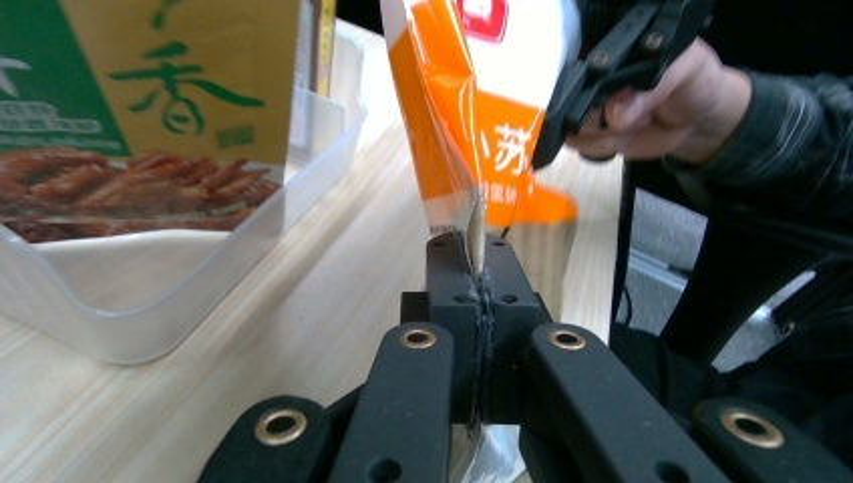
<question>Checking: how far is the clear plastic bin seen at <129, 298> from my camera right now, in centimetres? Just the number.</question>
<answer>21.8</answer>
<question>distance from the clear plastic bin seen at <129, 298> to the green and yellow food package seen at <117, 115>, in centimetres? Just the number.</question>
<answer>11.0</answer>
